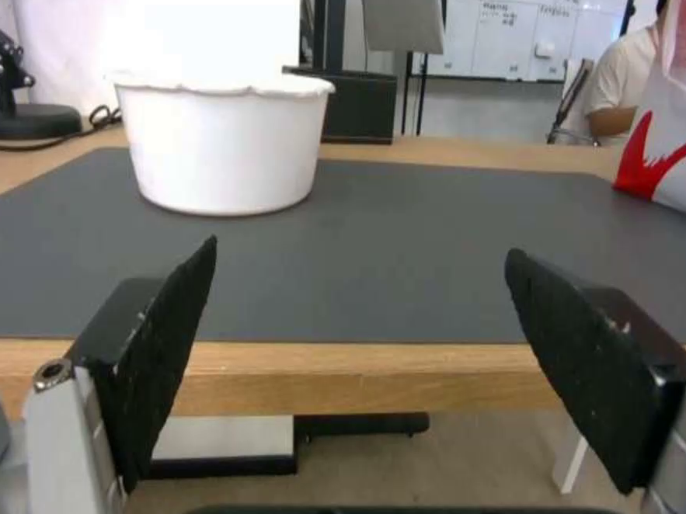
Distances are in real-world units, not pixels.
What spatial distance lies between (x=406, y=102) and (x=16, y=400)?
276.9cm

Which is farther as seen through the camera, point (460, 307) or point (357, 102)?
point (357, 102)

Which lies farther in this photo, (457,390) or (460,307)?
(460,307)

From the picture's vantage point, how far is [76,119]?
61.8 centimetres

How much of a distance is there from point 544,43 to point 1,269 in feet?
10.92

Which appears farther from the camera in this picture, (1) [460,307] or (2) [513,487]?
(2) [513,487]

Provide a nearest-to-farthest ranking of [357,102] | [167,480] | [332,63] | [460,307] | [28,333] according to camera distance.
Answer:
[28,333]
[460,307]
[357,102]
[332,63]
[167,480]

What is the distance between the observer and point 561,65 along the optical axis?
114.39 inches

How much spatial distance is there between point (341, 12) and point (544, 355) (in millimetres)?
901

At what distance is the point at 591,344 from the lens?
0.310ft

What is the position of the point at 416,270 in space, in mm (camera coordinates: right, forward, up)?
(60, 318, -8)

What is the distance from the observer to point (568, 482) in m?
1.15

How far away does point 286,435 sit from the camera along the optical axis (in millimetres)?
1117

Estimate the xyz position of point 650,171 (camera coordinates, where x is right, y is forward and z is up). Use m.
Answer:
(0.407, 0.510, 0.085)

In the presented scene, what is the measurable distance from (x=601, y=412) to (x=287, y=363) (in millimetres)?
157

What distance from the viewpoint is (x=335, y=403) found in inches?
8.61

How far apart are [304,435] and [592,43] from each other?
10.106ft

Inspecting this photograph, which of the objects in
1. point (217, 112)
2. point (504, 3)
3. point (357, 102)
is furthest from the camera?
point (504, 3)

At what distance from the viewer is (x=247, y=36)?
2.509 feet

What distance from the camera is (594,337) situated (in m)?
0.09

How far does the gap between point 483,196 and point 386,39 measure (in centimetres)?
164.2

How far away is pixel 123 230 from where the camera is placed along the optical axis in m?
0.33

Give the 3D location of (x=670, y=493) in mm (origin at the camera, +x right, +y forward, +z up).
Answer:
(65, 77, -35)
